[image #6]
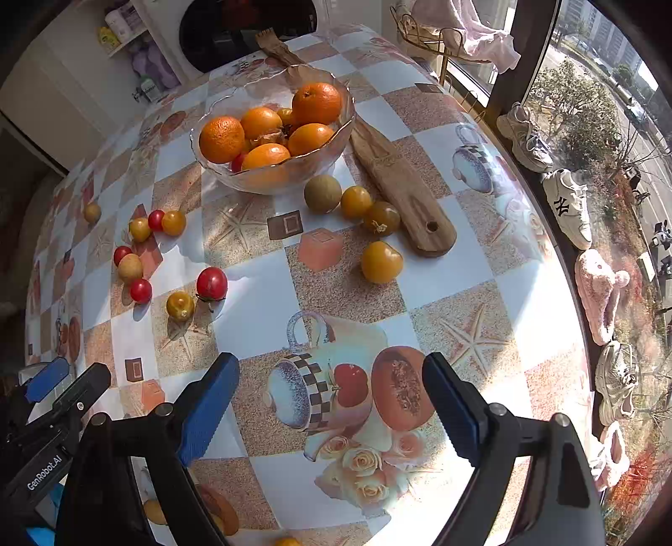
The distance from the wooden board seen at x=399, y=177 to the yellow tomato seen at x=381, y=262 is 7.2 cm.
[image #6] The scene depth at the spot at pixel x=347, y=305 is 15.8 cm.
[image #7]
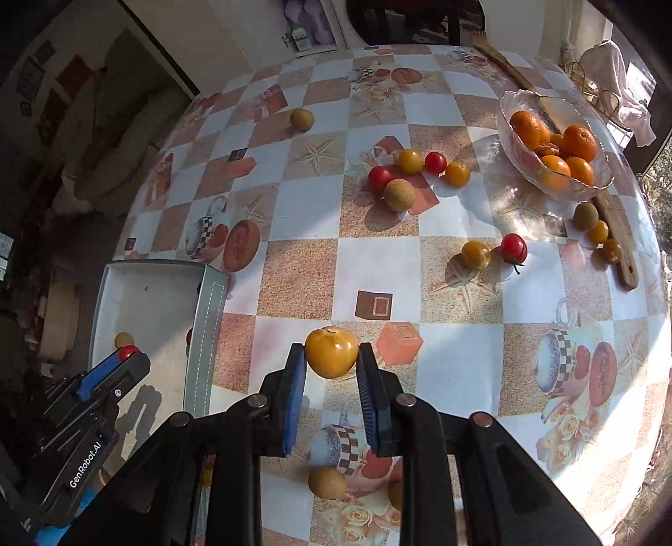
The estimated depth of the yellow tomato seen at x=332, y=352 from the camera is 11.0 cm.
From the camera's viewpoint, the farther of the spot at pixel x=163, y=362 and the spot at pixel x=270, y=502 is the spot at pixel x=163, y=362.
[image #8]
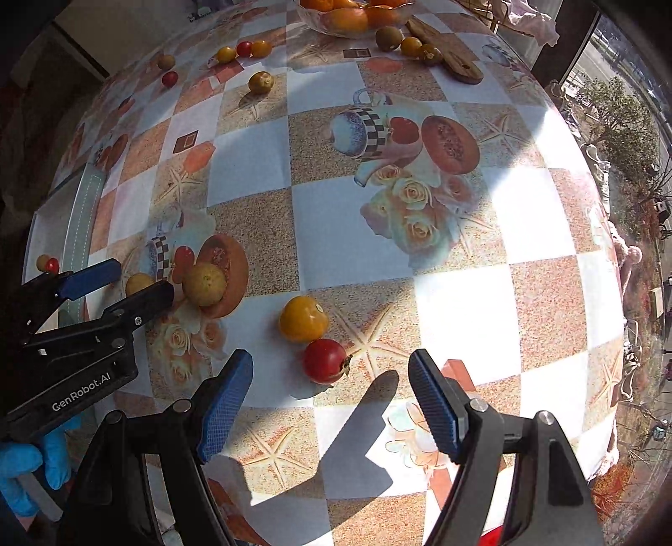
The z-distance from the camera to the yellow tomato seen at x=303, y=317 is 12.3 cm.
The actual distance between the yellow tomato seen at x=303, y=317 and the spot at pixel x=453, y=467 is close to 12.8 cm.
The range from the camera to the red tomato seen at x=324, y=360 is 11.9 cm.
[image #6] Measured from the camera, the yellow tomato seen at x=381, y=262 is 14.2 cm away.
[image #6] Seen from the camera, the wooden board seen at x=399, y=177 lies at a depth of 16.7 cm.
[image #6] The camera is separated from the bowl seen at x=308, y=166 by 14.6 cm.
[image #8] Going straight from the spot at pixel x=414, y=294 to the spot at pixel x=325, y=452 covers 10.4 cm.
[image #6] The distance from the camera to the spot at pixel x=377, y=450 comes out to 13.2 cm.
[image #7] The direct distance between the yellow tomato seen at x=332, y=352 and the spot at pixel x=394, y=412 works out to 4.1 cm.
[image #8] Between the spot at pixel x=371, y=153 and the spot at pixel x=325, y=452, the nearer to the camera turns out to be the spot at pixel x=325, y=452.
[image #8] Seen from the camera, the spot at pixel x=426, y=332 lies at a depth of 13.1 cm.
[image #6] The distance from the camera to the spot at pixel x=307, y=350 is 15.4 cm.
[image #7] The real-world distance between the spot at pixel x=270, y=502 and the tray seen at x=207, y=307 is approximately 17.6 cm.
